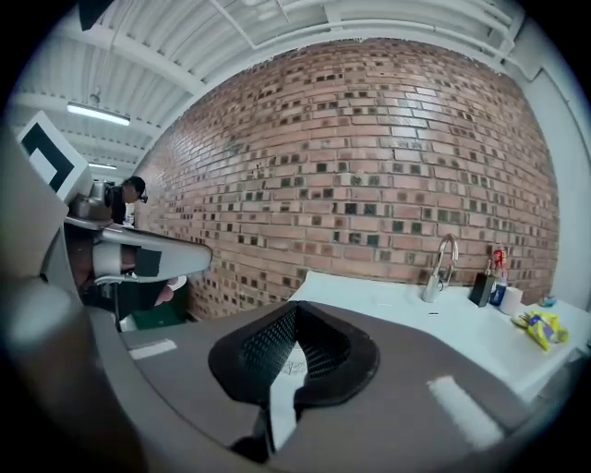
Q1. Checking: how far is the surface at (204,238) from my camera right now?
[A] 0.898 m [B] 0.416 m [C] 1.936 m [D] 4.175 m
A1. A

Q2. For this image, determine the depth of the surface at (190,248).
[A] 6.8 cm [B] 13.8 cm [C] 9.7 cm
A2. C

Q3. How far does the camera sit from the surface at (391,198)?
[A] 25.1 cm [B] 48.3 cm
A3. B

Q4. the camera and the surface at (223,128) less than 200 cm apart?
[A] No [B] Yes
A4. B

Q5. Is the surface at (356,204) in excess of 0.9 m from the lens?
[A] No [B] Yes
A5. A

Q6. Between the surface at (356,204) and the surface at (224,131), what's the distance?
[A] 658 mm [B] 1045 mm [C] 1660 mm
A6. B

